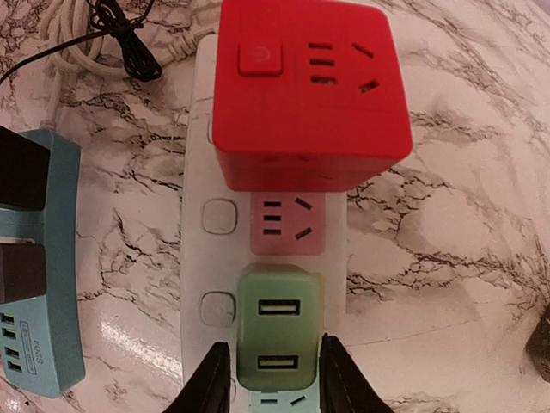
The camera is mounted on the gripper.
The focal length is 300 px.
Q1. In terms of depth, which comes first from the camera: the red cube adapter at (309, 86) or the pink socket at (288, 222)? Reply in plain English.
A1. Looks like the red cube adapter.

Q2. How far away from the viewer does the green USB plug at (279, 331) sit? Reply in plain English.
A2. Roughly 84 mm from the viewpoint.

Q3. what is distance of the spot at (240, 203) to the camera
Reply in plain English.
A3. The depth is 134 mm.

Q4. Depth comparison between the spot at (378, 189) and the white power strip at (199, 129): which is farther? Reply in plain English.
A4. The spot at (378, 189), I'd say.

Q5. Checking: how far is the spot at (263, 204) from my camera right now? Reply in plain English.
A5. I'd say 134 mm.

